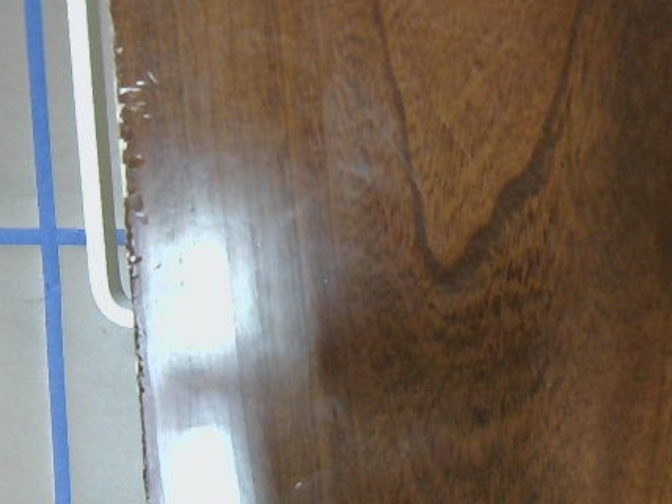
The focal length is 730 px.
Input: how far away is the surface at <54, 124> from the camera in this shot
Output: 444 millimeters.
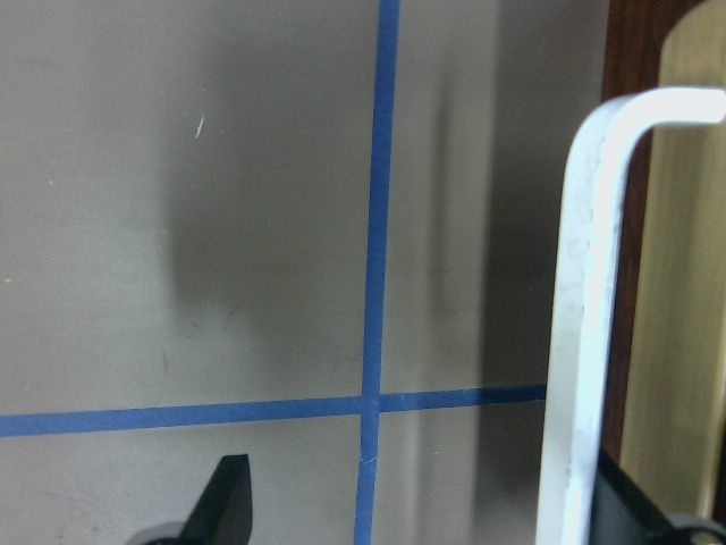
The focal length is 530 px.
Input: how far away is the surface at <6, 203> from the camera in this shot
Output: 215 millimeters.
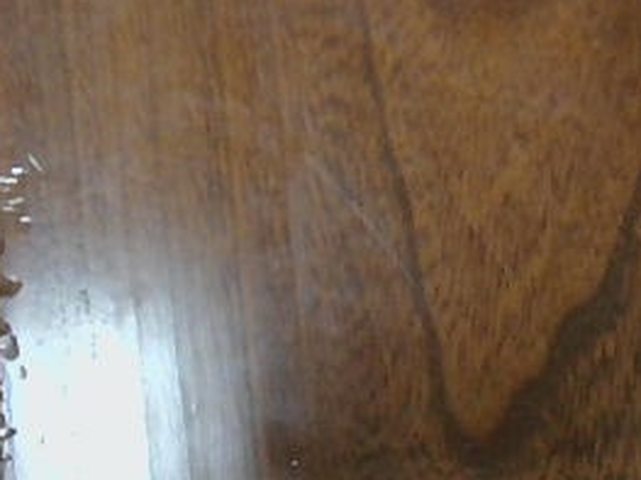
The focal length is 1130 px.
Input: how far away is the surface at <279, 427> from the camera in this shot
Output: 229 millimeters.
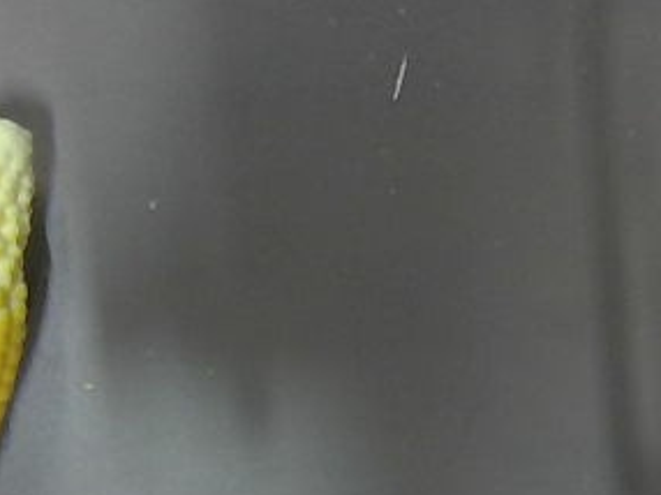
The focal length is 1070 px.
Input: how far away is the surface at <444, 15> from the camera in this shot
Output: 258 millimeters.
